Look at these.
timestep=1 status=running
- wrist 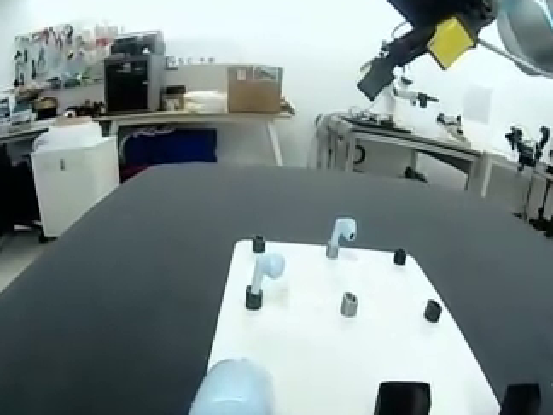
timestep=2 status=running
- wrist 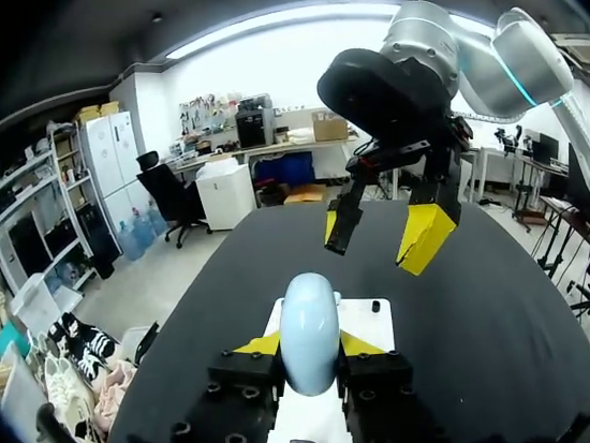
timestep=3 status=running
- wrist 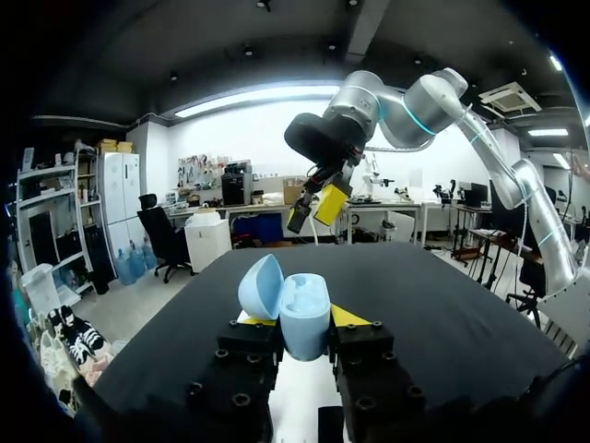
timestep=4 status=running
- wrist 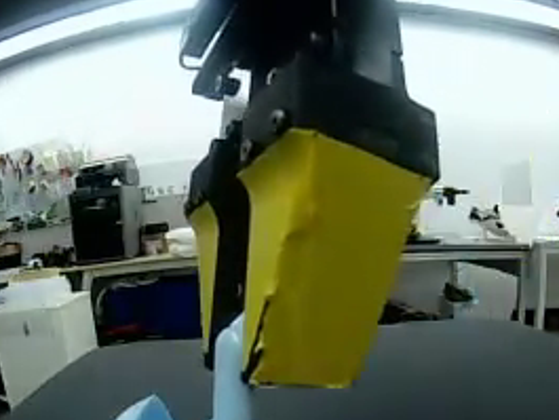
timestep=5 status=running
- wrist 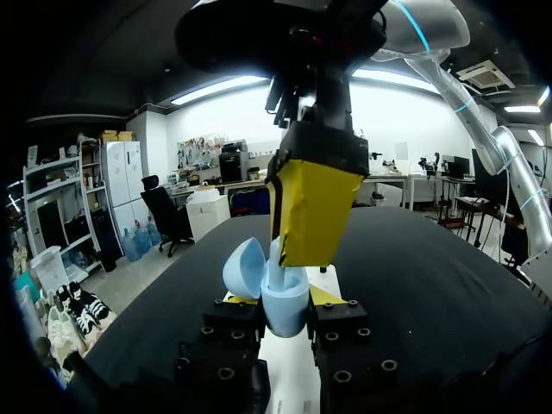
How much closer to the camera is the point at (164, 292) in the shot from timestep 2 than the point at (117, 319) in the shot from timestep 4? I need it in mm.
1067
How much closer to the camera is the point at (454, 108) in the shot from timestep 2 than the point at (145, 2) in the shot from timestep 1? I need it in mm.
588
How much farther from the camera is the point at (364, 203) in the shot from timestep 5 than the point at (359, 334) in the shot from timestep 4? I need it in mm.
2880
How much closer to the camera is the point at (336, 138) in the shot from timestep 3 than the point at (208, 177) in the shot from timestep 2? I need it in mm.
1845
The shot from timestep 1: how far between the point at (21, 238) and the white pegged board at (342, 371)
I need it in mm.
2718
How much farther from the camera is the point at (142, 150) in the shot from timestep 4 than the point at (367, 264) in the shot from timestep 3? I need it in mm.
2610
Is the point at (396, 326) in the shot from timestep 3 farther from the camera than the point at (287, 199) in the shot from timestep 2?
No
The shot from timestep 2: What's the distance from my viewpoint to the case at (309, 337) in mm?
73
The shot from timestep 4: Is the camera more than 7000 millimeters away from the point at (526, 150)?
No
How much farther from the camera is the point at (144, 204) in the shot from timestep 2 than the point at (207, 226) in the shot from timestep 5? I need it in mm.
699
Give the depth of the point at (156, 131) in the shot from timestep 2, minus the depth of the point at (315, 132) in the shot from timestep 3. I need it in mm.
2710
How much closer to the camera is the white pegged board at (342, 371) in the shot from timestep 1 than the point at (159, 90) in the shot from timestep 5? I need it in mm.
2074
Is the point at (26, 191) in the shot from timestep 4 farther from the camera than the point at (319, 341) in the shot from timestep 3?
Yes
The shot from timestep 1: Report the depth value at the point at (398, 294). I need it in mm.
245
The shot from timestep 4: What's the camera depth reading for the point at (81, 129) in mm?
3126
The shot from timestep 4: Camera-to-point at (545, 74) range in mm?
3069
